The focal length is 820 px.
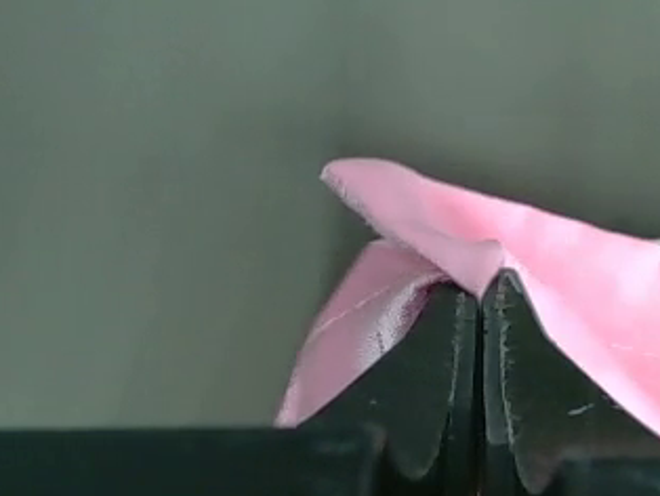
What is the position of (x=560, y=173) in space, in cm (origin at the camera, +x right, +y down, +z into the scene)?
(5.8, -1.9, 20.1)

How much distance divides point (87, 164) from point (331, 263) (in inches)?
2.19

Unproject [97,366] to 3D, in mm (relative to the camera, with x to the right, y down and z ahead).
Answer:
(-48, 25, 187)

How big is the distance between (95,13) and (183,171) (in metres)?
0.04

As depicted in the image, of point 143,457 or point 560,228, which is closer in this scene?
point 143,457

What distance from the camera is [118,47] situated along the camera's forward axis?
6.74 inches

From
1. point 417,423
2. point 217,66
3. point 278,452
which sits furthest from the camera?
point 217,66

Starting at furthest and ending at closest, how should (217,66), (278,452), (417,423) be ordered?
(217,66)
(417,423)
(278,452)

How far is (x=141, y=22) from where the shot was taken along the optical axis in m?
0.17

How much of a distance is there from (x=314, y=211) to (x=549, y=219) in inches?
2.10

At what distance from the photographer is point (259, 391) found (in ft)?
0.64

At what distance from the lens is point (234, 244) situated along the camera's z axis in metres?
0.19

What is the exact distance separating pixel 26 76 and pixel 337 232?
0.07 m

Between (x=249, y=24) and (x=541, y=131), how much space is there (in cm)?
7.4

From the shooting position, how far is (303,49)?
0.18 m

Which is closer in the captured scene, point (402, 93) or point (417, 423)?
point (417, 423)

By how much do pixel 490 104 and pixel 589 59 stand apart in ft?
0.10

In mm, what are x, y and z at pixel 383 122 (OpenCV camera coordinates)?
(12, -29, 187)

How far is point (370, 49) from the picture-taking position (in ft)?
0.60

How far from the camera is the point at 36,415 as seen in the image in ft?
0.61

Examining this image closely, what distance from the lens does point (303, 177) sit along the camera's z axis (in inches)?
7.32

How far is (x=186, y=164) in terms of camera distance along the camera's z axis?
180 millimetres
